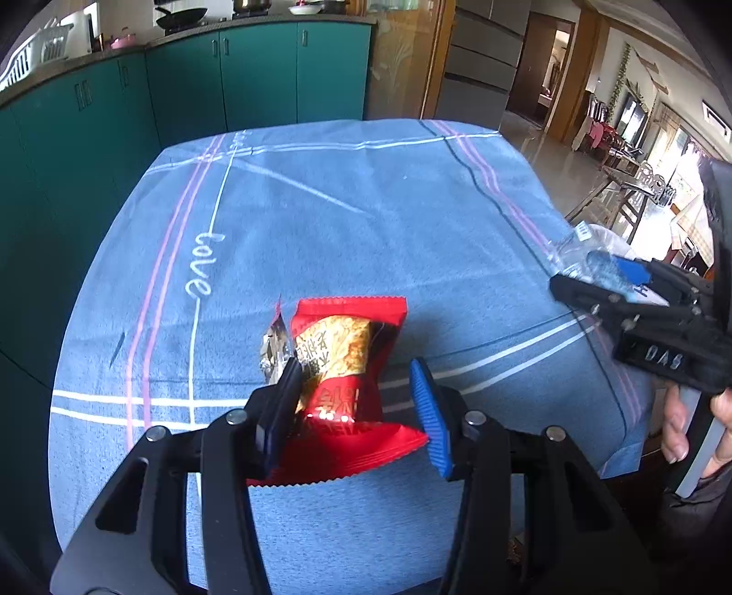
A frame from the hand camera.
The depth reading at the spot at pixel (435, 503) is eleven centimetres.
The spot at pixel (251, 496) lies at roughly ten centimetres from the camera.
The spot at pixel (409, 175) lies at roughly twenty-nine centimetres from the camera.
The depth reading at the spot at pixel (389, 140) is thirty-five centimetres.
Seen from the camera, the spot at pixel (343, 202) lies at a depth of twenty-five centimetres.
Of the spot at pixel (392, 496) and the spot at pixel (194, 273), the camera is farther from the spot at pixel (194, 273).
